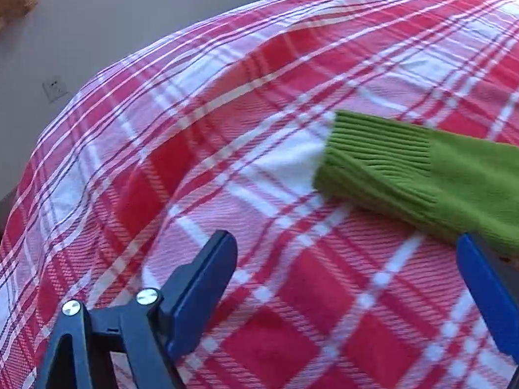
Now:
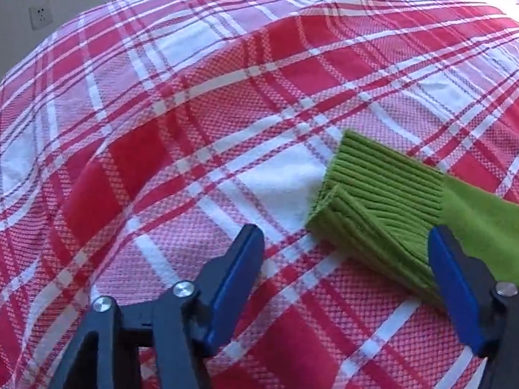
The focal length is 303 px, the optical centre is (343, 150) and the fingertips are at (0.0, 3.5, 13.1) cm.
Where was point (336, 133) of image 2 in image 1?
[332, 116]
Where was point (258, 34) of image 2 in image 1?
[254, 54]
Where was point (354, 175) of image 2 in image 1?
[351, 142]
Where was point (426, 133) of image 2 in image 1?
[412, 101]
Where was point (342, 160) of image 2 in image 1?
[338, 133]
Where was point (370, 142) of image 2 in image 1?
[361, 115]
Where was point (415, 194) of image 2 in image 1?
[405, 148]
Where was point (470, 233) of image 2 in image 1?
[461, 174]
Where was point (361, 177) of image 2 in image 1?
[357, 143]
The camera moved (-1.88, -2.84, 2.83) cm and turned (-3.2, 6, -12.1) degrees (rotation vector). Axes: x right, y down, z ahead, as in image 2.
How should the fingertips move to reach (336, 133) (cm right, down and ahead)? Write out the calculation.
Match in image 1: (332, 116)
Lens distortion: small
Without the rotation = (332, 116) rotated by (3.2, -6, 12.1) degrees = (309, 94)
Shift in y = 94 - 133 = -39 px
Pixels from centre = 94 - 150 = -56 px
Depth = (focal length × move down - pixels from centre × move ahead) / shift = (303 × (-2.84) - (-56) × 2.83) / (-39) = (-860.52 - (-158.48)) / (-39) = -702.04 / (-39) = 18.0 cm
Right of the camera = (x - centre x) × depth / focal length = (336 - 343) × 18.0 / 303 = -0.4 cm
Down from the camera = (y - centre y) × depth / focal length = (133 - 150) × 18.0 / 303 = -1.0 cm
Offset = (right, down, depth) - fingertips = (-0.4, -1.0, 18.0) - (0.0, 3.5, 13.1) = (-0.4, -4.5, 4.9) cm
Would the fingertips close on that exact spot? no
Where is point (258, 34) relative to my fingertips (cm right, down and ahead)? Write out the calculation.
Match in image 1: (254, 54)
Lens distortion: noticeable, but triangulation still works here
Without the rotation = (254, 54) rotated by (3.2, -6, 12.1) degrees = (242, 10)
Shift in y = 10 - 34 = -24 px
Pixels from centre = 10 - 150 = -140 px
Depth = (focal length × move down - pixels from centre × move ahead) / shift = (303 × (-2.84) - (-140) × 2.83) / (-24) = (-860.52 - (-396.2)) / (-24) = -464.32 / (-24) = 19.3 cm
Right of the camera ≈ -5.9 cm
Down from the camera ≈ -8.1 cm
Offset = (right, down, depth) - fingertips = (-5.9, -8.1, 19.3) - (0.0, 3.5, 13.1) = (-5.9, -11.6, 6.2) cm
Would the fingertips close on that exact spot? no
